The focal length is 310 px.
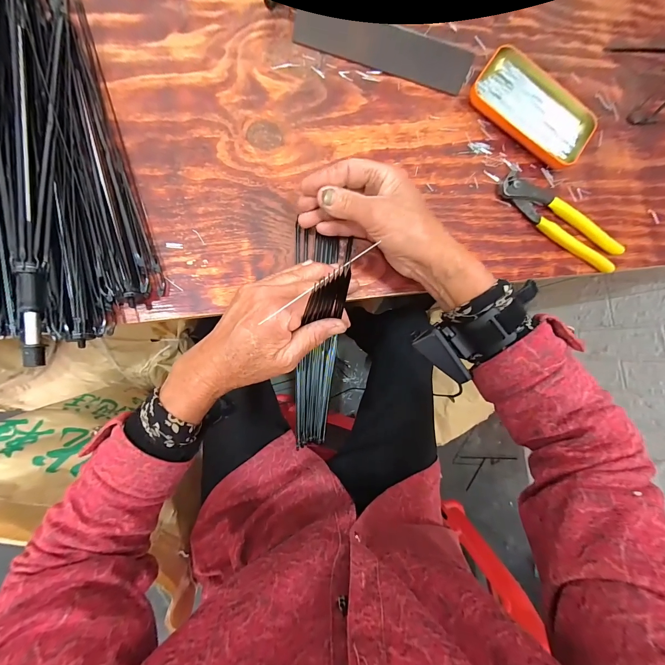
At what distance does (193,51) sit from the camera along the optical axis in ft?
1.046

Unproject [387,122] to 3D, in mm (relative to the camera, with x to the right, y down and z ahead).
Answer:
(62, -236, 346)

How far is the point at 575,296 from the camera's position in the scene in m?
0.892

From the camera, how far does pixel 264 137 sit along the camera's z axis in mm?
322

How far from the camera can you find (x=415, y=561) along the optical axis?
283 mm

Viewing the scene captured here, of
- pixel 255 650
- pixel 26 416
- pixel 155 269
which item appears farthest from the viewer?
pixel 26 416

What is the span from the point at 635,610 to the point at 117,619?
33.6cm

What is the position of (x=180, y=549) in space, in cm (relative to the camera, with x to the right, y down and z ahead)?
(-21.8, 31.2, 44.2)

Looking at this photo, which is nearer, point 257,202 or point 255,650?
point 255,650

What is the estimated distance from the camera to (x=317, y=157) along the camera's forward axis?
0.329m

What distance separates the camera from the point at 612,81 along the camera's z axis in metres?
0.401

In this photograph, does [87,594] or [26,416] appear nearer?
[87,594]

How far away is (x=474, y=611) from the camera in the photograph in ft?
0.713

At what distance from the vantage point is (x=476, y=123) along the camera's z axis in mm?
361

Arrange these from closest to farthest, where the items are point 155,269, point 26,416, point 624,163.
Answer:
point 155,269, point 624,163, point 26,416

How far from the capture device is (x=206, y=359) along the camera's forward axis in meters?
0.258

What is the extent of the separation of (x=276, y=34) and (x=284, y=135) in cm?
11.7

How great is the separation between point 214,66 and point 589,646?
1.841ft

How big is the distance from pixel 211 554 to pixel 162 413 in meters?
0.295

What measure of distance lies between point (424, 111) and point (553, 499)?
406 millimetres

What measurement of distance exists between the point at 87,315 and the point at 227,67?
28.8 cm

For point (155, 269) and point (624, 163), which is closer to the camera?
point (155, 269)

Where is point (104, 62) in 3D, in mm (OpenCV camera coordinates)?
(-226, -269, 307)
